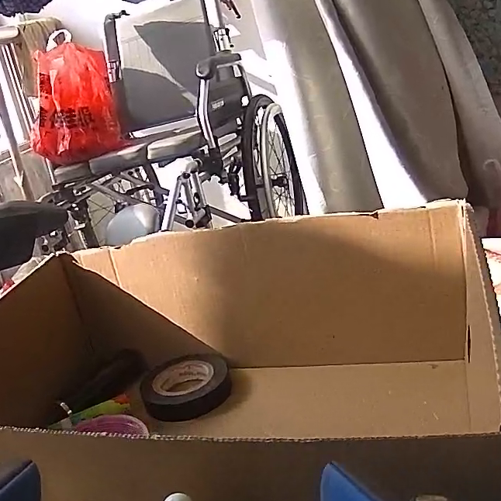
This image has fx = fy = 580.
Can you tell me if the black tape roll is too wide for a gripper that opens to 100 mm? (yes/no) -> no
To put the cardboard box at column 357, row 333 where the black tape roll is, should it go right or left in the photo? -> left
